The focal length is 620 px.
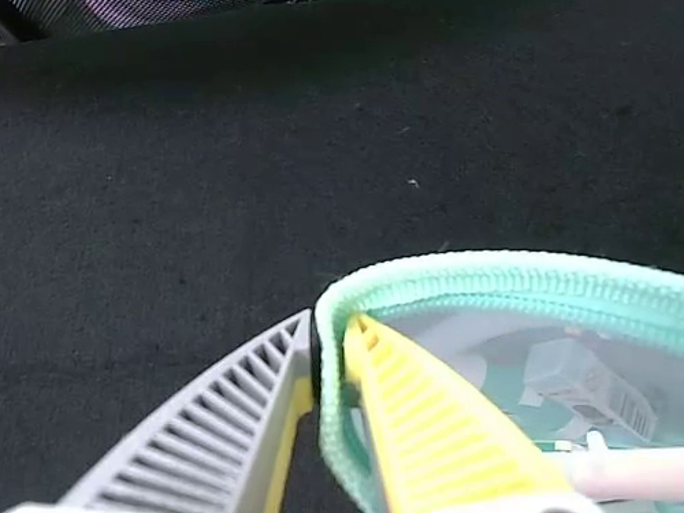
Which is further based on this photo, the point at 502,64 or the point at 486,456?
the point at 502,64

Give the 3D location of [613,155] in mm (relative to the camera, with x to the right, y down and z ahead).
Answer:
(135, -50, 307)

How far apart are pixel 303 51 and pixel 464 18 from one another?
0.093 metres

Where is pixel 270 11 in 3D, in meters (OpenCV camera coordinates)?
(-0.043, -0.145, 0.364)

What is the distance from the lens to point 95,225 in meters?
0.329

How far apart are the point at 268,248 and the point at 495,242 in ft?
0.367

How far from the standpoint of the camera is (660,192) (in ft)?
0.975

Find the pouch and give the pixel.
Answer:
(586,307)

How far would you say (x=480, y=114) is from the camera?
324 millimetres

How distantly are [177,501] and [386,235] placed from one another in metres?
0.229

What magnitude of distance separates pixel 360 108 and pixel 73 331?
0.185m

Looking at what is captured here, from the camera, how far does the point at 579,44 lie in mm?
331

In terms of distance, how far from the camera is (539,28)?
13.27 inches

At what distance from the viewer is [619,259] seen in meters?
0.289

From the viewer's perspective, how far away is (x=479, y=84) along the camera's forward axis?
0.330 m

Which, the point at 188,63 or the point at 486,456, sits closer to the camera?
the point at 486,456

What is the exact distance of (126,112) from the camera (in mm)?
351
